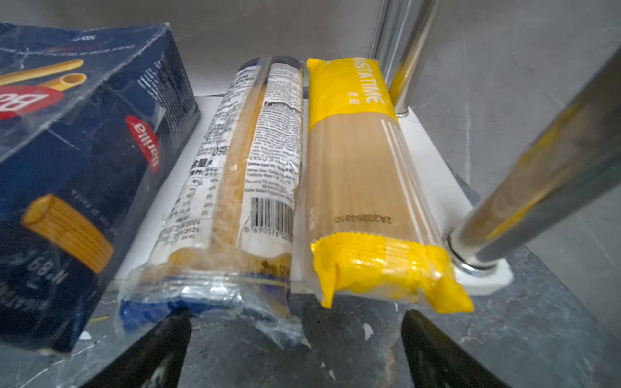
1. The wide dark blue carton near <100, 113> or the yellow-ended spaghetti bag near <380, 253>: which one is nearer the fingertips?
The yellow-ended spaghetti bag
2. does the gripper need to shift left to line up with the barcode
Yep
3. If we only count the gripper's forward direction, how far is the barcode from the fingertips (centimeters)? No need to be exact.
4 cm
